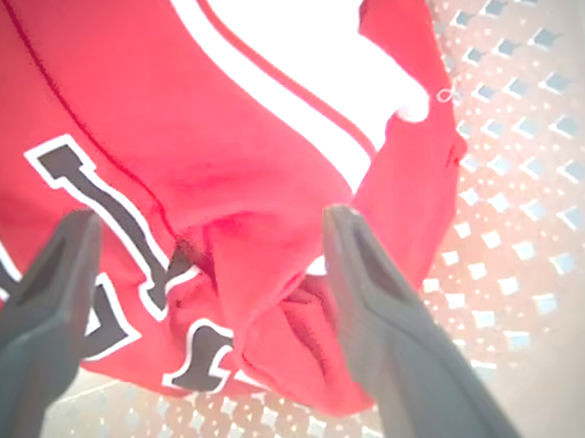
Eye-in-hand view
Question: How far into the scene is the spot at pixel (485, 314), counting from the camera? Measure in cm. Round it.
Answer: Looks like 21 centimetres.

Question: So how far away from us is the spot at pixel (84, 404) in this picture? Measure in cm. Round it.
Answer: Roughly 24 centimetres.

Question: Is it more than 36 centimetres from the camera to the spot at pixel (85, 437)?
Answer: No

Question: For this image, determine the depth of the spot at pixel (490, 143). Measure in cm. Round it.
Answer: Depth: 23 centimetres.

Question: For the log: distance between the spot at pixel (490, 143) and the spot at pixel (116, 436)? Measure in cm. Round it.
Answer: Straight line: 18 centimetres.

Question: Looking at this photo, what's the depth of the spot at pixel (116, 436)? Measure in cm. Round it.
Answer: 22 centimetres or so.

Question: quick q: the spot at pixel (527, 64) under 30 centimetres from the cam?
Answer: Yes

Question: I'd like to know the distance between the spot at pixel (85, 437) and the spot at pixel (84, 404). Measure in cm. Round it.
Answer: The distance is about 2 centimetres.

